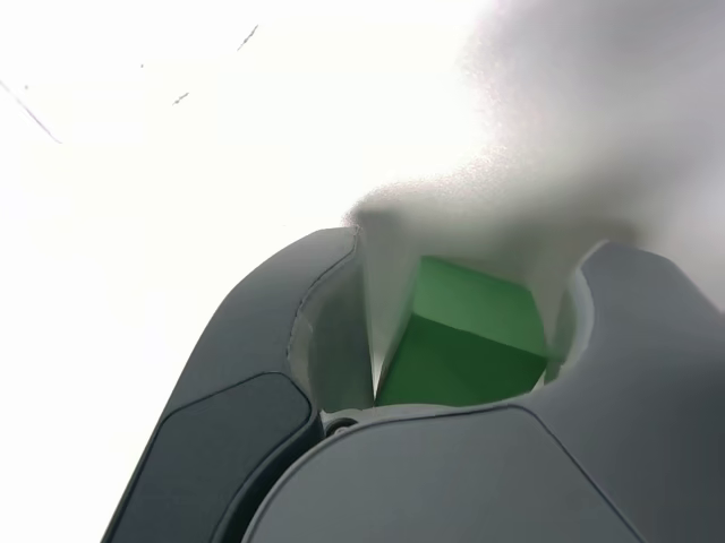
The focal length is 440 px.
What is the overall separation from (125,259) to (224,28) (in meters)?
0.100

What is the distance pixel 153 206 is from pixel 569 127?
143mm

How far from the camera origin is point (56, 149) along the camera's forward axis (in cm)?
16.1

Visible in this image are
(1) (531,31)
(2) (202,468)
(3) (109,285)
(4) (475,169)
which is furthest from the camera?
(3) (109,285)

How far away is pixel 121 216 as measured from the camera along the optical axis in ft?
0.556

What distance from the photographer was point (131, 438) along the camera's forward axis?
233 millimetres

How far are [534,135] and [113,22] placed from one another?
133mm

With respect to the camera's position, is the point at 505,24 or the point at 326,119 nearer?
the point at 505,24

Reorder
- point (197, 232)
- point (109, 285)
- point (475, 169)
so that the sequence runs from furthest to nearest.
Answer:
point (109, 285)
point (197, 232)
point (475, 169)

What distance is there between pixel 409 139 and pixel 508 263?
0.172 feet

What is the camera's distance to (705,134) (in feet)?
0.393

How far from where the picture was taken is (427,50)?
0.123 m

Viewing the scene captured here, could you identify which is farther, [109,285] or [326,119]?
[109,285]

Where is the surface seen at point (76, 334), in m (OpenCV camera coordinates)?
(-0.132, 0.029, 0.205)

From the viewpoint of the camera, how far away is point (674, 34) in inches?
4.37

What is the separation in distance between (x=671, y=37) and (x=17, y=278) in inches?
10.01

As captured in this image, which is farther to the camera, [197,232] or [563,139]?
[197,232]

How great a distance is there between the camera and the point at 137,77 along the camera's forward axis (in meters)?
0.142

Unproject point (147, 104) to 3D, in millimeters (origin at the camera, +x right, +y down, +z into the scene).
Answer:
(-70, -56, 146)

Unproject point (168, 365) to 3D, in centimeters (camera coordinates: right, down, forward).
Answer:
(-8.8, 4.3, 20.3)

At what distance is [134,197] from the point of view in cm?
16.4

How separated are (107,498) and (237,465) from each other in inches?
10.53

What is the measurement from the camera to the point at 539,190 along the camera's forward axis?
136 mm
